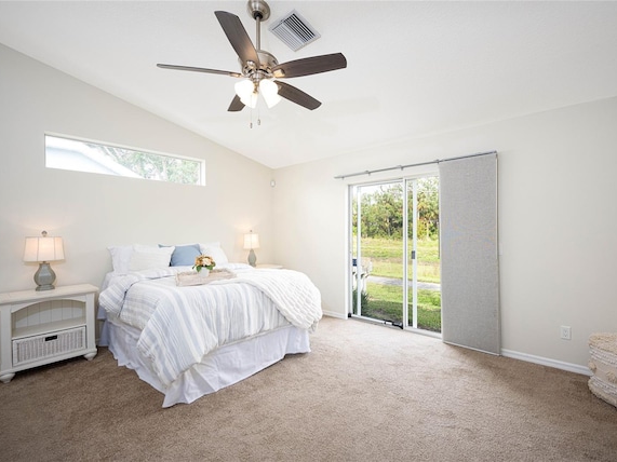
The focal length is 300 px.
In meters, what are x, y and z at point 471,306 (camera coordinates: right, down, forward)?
(1.76, 0.81, 3.15)

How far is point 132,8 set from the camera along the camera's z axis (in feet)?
7.69

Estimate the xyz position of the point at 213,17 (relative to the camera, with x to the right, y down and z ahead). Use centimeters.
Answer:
(-72, -163, 233)

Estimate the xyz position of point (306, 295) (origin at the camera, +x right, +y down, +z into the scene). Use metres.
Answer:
(-0.01, 0.66, 3.09)

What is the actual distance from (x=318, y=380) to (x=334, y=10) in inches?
111

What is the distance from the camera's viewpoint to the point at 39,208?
10.5 ft

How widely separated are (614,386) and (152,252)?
4.37m

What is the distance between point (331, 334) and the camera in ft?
12.3

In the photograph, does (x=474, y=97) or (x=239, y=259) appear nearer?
(x=474, y=97)

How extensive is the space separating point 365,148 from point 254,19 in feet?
7.40

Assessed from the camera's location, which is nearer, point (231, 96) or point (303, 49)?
point (303, 49)

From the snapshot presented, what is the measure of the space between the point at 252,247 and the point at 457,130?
3.28m

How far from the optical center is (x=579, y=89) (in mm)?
2429

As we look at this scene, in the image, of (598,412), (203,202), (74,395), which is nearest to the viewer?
(598,412)

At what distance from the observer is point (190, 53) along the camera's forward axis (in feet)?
8.97

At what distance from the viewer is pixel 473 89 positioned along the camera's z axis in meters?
2.64

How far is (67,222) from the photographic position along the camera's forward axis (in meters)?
3.35

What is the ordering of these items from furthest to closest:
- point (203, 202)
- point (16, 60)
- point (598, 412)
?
point (203, 202), point (16, 60), point (598, 412)

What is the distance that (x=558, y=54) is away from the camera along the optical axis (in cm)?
213

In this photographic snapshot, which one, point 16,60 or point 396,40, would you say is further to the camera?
point 16,60

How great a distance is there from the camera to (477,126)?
3165 mm

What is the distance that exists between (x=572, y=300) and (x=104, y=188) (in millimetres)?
4997

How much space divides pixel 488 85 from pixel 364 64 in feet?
3.66
